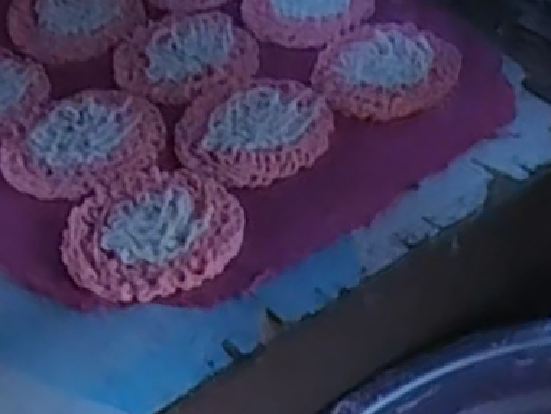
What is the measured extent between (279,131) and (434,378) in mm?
146

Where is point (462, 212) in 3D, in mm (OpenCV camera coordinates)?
(87, 2, 434)

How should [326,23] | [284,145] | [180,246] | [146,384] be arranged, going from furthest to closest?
1. [326,23]
2. [284,145]
3. [180,246]
4. [146,384]

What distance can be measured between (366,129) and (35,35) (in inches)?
8.24

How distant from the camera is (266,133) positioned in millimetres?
475

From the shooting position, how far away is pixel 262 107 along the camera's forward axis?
0.489 metres

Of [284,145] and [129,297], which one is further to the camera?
[284,145]

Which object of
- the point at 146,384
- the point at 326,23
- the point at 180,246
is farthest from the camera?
the point at 326,23

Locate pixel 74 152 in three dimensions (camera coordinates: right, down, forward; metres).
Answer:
(-0.100, -0.027, 0.477)

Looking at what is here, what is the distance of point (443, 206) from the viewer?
0.436 meters

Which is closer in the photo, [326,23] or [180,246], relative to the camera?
[180,246]

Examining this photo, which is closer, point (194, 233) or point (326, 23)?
point (194, 233)

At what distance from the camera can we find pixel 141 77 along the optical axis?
525 mm

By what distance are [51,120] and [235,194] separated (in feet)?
0.373

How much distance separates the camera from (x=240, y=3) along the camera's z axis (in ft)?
1.870

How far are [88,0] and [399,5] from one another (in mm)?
186

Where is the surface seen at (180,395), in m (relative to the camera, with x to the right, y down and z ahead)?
(-0.038, 0.075, 0.372)

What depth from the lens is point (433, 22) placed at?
547mm

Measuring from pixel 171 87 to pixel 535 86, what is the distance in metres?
0.197

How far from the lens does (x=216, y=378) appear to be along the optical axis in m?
0.381

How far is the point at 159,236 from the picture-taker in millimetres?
429

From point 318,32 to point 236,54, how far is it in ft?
0.169

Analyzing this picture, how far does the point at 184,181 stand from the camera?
45.6 centimetres
